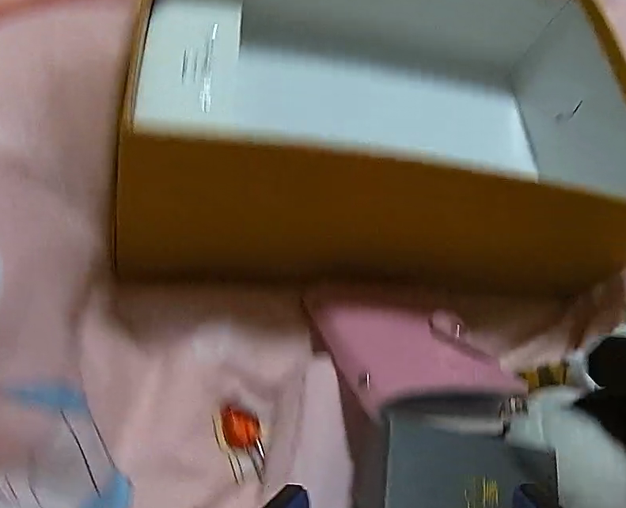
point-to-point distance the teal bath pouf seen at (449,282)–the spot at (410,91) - No teal bath pouf visible.
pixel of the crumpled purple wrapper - Crumpled purple wrapper not visible.
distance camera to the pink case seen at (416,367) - 233 mm.
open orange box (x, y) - (376,217)
